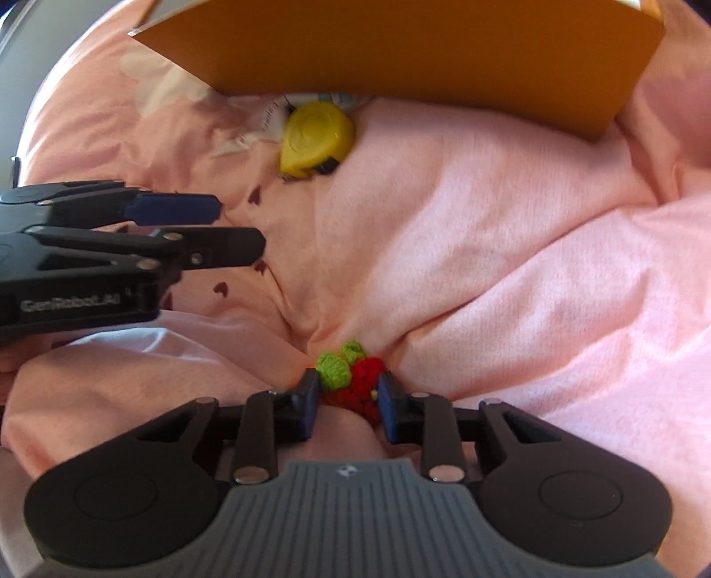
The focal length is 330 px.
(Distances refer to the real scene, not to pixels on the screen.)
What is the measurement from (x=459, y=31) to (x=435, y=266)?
0.11m

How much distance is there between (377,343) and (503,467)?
0.11 m

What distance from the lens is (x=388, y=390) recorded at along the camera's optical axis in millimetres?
108

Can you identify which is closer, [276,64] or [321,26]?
[321,26]

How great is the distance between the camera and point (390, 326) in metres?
0.16

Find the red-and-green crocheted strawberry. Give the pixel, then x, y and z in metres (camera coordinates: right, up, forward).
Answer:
[356,383], at (0.002, -0.036, 0.142)

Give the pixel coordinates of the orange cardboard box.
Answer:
(399, 58)

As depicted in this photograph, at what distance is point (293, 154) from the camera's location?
0.666 ft

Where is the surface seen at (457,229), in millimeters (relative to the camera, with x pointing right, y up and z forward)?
(49, 34, 149)

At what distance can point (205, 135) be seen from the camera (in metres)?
0.21

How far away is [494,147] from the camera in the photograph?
0.15m

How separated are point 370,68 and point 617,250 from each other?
0.16m

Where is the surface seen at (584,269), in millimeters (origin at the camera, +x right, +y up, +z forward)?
(99, 14, 117)

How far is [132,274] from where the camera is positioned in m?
0.08

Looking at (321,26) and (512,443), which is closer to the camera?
(512,443)

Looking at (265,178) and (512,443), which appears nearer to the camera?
(512,443)

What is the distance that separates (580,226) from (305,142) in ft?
0.56

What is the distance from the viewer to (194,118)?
8.29 inches

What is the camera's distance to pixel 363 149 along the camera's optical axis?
7.41 inches
